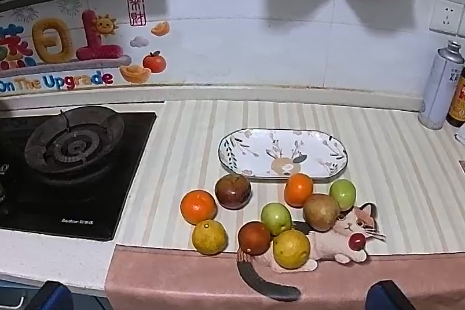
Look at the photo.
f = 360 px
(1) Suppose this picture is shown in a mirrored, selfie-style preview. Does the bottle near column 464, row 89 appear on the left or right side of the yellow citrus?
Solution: left
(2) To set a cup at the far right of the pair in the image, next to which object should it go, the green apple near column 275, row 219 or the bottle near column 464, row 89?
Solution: the bottle
